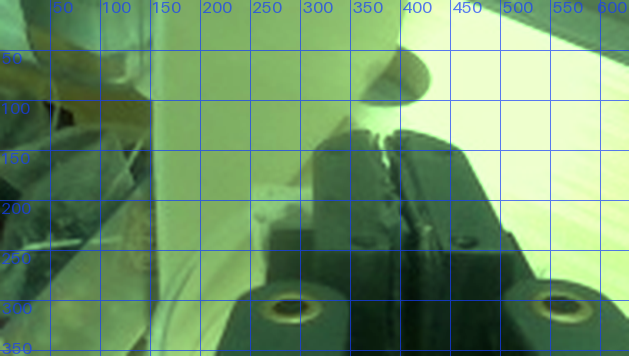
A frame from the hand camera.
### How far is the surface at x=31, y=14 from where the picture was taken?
12.5 cm

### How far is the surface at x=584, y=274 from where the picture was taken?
25.9 cm

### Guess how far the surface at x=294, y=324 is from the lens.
7.0 cm

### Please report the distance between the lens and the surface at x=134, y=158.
17.5 cm

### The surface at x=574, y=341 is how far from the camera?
6.7 cm

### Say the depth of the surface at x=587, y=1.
170.4 cm

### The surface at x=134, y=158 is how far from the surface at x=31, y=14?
5.6 cm

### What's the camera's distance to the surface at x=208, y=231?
18.8 cm

